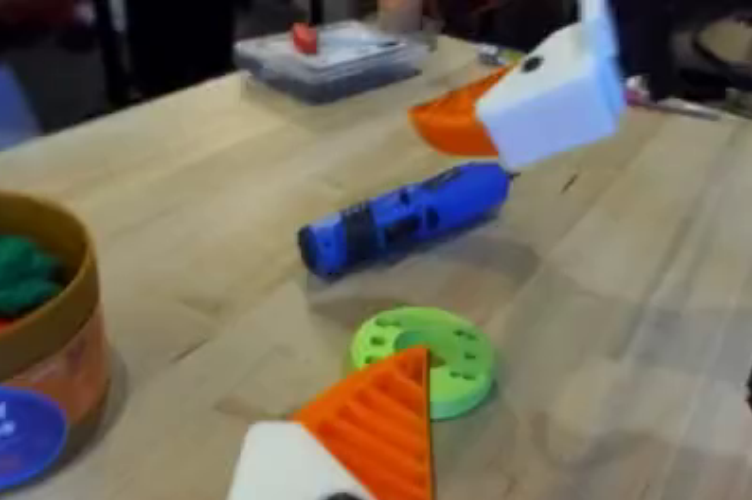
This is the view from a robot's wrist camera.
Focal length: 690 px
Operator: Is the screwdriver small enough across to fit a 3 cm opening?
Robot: no
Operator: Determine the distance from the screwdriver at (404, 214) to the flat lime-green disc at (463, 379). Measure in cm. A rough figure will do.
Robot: 17 cm
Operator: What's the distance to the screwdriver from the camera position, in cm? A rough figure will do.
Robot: 51 cm
